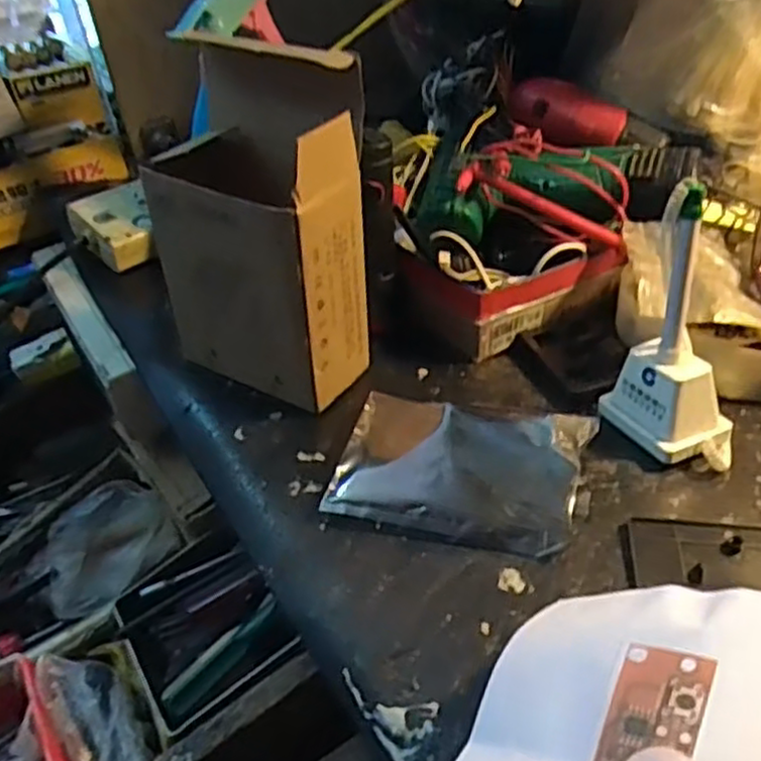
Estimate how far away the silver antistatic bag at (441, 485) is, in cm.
39.1
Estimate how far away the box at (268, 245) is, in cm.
42.2
